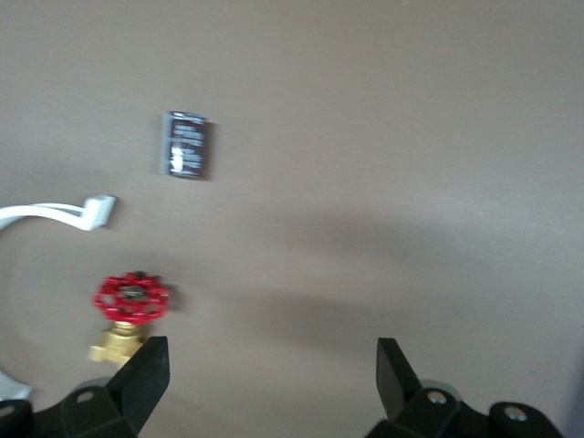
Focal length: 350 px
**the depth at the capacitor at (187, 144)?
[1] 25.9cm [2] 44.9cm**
1

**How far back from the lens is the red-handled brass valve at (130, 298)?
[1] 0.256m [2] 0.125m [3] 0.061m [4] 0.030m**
1

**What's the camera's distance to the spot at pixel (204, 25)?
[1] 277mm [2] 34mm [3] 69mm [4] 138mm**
1

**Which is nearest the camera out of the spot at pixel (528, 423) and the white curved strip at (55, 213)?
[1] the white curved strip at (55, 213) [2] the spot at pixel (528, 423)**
2

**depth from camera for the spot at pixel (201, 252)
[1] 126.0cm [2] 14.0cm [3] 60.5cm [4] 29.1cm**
4

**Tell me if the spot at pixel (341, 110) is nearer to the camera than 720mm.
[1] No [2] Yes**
2

